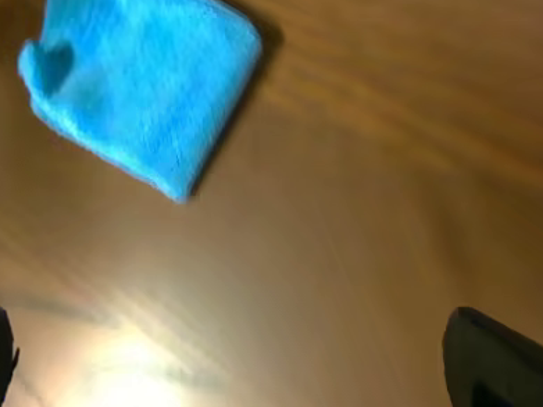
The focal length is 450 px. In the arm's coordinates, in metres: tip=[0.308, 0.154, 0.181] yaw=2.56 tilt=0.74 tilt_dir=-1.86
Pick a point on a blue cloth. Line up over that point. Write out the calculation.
Blue cloth: at (136, 65)
Where the gripper would land: (302, 316)
Error right in the image ≈ -0.107 m
Error up in the image ≈ 0.169 m
Image right, in the arm's axes = (cos(yaw), sin(yaw)) = (cos(2.56), sin(2.56)) = (-0.836, 0.549)
Image up, in the arm's axes = (-sin(yaw), cos(yaw)) = (-0.549, -0.836)
Move = error right × image right + error up × image up = -0.107 × (-0.836, 0.549) + 0.169 × (-0.549, -0.836) = (-0.003, -0.200) m
Goal = tip + move = (0.308, 0.154) + (-0.003, -0.200) = (0.305, -0.046) m
Distance to move = √((-0.003)² + (-0.200)²) = 0.200 m
Lined up already (within 0.02 m)? 0.200 ≥ 0.02, so no
